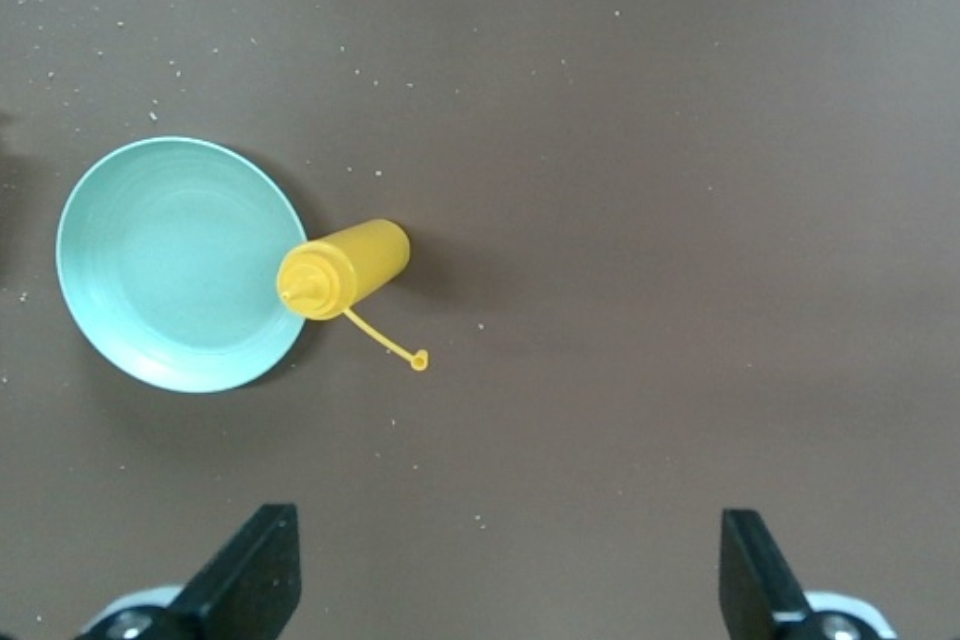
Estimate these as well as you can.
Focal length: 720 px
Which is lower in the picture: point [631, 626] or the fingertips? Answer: point [631, 626]
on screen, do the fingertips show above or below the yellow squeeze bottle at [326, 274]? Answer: below
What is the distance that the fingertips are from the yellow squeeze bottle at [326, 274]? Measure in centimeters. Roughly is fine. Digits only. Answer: 28
